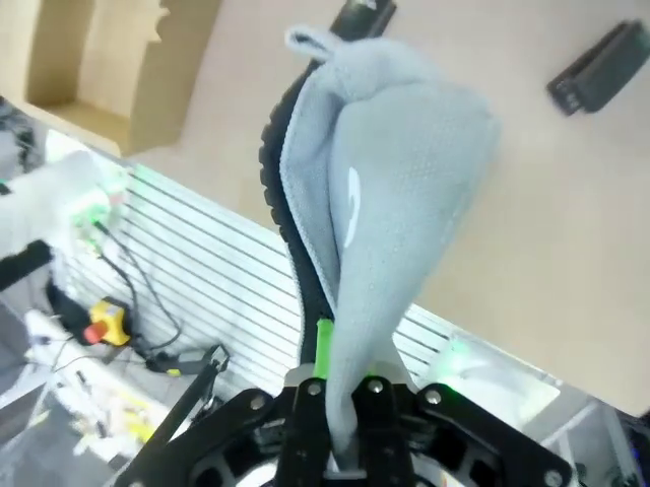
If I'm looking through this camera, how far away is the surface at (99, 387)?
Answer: 65.2 cm
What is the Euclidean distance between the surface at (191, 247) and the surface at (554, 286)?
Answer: 51.9 cm
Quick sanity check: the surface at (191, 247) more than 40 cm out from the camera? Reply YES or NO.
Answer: YES
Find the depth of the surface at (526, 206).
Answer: 29.5 cm
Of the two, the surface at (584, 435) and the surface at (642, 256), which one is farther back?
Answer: The surface at (584, 435)
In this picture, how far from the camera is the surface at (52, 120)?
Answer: 29.4 cm
